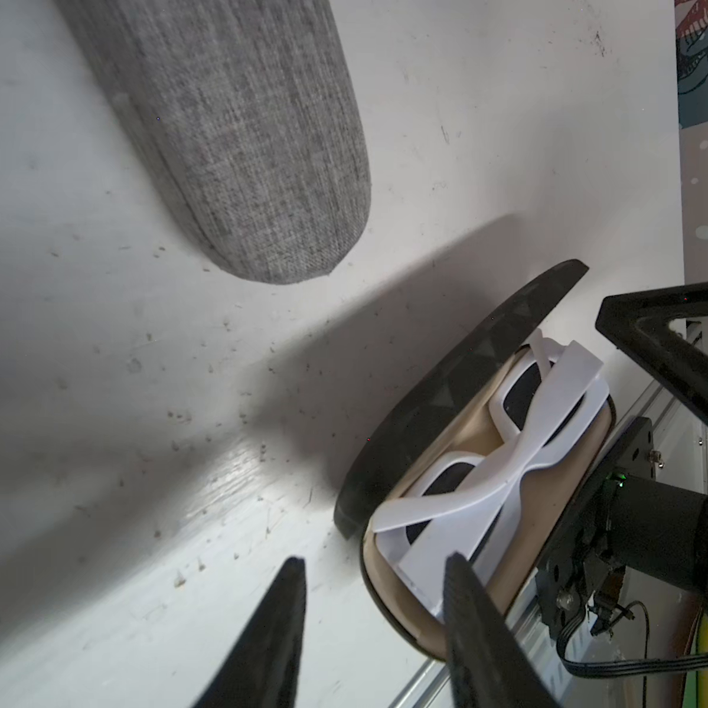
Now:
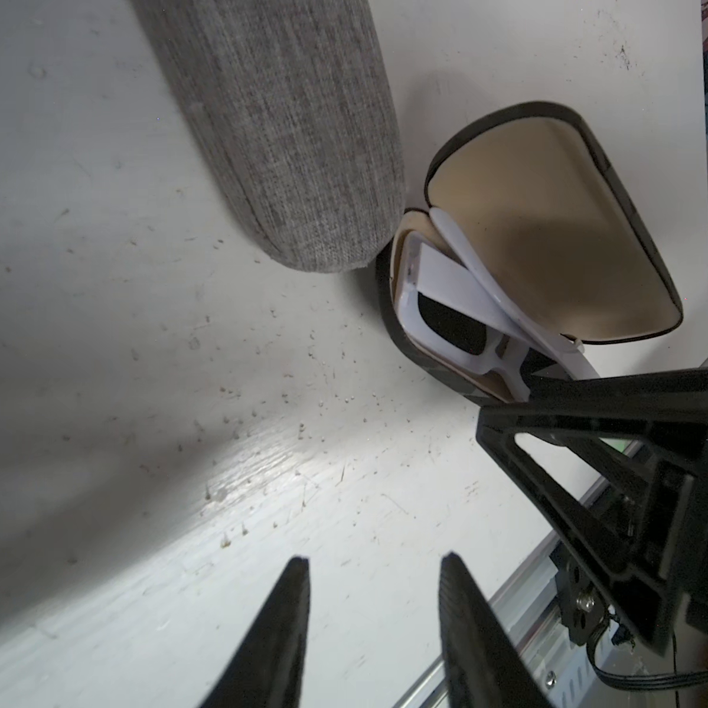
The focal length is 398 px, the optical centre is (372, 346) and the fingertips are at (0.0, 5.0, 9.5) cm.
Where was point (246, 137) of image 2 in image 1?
[179, 134]
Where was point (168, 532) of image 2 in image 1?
[115, 575]
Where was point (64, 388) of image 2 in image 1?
out of view
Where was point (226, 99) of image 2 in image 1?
[153, 89]
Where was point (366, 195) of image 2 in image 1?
[325, 198]
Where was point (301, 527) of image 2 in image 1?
[265, 555]
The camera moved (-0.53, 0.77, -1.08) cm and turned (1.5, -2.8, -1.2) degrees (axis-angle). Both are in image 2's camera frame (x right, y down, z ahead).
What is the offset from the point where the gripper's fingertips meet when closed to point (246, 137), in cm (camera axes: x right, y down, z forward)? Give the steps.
In image 1: (179, 134)
Lens distortion: small
Corrected for the turn = (179, 134) rotated by (-1.5, 2.8, 1.2) degrees = (209, 148)
Shift in x = 209 - 246 = -37 px
Pixels from centre = 209 - 372 = -163 px
Depth = (focal length · move right - pixels from centre · move ahead) / shift = (398 · (-0.53) - (-163) · (-1.08)) / (-37) = (-210.94 - 176.04) / (-37) = -386.98 / (-37) = 10.5 cm
Right of the camera ≈ -3.3 cm
Down from the camera ≈ -5.2 cm
From the fingertips = (right, down, depth) - fingertips = (-3.3, -5.2, 10.5) - (0.0, 5.0, 9.5) = (-3.3, -10.2, 1.0) cm
If I closed now, would that point be between the fingertips? no
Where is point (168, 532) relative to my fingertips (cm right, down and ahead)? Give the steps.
In image 1: (115, 575)
Lens distortion: small
Corrected for the turn = (115, 575) rotated by (-1.5, 2.8, 1.2) degrees = (133, 577)
Shift in y = 577 - 532 = 45 px
Pixels from centre = 577 - 346 = 231 px
Depth = (focal length · move down - pixels from centre · move ahead) / shift = (398 · 0.77 - 231 · (-1.08)) / 45 = (306.46 - (-249.48)) / 45 = 555.94 / 45 = 12.4 cm
Right of the camera ≈ -6.4 cm
Down from the camera ≈ 5.4 cm
From the fingertips = (right, down, depth) - fingertips = (-6.4, 5.4, 12.4) - (0.0, 5.0, 9.5) = (-6.4, 0.4, 2.9) cm
If I closed now, would that point be between the fingertips? no
